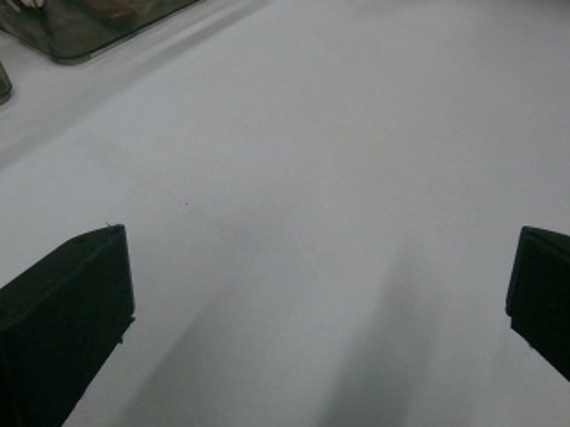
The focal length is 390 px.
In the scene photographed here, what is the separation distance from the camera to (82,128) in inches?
6.35

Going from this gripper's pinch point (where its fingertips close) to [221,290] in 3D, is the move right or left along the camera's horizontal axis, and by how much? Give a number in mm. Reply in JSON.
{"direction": "left", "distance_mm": 31}

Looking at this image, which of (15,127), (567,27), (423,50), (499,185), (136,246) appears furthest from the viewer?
(567,27)

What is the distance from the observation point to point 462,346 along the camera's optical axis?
0.411 feet

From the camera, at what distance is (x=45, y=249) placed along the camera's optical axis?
0.125 m

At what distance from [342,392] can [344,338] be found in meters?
0.016

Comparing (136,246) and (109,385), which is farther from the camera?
(136,246)

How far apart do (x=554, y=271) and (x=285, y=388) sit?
7.4cm

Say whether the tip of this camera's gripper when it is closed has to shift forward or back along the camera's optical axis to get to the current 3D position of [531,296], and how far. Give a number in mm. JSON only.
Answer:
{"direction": "back", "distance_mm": 37}

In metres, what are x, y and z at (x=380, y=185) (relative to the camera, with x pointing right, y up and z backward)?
(0.041, 0.012, -0.165)

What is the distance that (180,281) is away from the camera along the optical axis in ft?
0.410

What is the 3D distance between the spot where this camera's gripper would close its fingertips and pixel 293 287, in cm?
2.6

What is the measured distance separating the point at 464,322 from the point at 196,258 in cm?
9.3

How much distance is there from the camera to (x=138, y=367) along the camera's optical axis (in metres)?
0.107

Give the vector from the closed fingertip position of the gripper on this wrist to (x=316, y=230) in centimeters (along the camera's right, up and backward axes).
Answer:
(0.1, 0.0, -3.3)

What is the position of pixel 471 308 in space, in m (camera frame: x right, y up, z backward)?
(0.065, -0.033, -0.134)

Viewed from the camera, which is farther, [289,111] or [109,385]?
[289,111]

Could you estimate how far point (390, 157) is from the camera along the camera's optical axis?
17.7 cm

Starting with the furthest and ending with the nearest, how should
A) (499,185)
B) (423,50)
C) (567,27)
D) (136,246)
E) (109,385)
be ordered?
(567,27)
(423,50)
(499,185)
(136,246)
(109,385)

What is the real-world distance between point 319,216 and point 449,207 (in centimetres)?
5.8

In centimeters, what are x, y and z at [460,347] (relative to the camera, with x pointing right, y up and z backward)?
(5.7, -4.4, -12.5)

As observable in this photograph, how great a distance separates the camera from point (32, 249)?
124 millimetres

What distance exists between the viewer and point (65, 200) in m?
0.138

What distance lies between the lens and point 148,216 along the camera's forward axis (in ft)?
0.456

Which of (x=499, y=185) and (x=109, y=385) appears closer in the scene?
(x=109, y=385)

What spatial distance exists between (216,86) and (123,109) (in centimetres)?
4.6
